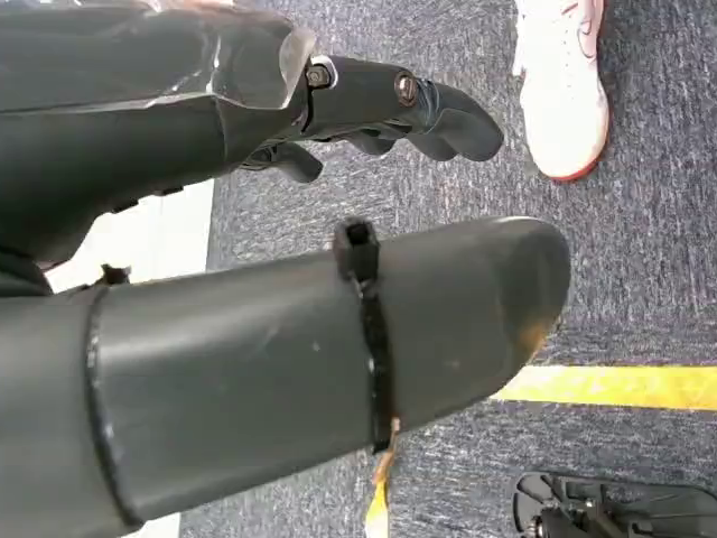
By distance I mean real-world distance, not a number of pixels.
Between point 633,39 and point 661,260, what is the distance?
0.898 feet

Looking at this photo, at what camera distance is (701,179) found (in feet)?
1.608

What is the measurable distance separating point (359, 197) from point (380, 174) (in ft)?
0.194

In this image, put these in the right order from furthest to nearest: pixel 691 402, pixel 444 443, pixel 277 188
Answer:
1. pixel 277 188
2. pixel 444 443
3. pixel 691 402

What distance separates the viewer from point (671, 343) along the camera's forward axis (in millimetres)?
488

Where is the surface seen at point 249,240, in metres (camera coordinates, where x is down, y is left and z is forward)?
(-0.063, 0.242, 1.082)

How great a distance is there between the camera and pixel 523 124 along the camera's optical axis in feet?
2.128

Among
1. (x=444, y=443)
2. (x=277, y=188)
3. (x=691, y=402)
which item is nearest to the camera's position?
(x=691, y=402)

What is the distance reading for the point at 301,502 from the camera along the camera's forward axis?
2.788 ft

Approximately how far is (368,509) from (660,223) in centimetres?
57.8

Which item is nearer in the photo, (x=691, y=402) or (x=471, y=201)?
(x=691, y=402)

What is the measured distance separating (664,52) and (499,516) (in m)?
0.591

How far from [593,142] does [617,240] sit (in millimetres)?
119

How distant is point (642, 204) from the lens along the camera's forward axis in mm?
528

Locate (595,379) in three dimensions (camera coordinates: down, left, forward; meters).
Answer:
(0.127, -0.272, 0.536)

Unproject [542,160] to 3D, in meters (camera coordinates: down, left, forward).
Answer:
(-0.135, -0.230, 0.588)

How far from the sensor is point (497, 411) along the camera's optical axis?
61.3cm

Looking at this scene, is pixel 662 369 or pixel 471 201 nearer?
pixel 662 369

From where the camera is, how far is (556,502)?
524 mm

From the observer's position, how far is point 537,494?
548 millimetres

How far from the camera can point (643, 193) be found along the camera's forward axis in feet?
1.733

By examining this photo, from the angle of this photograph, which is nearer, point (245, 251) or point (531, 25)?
point (531, 25)

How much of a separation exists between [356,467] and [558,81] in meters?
0.629
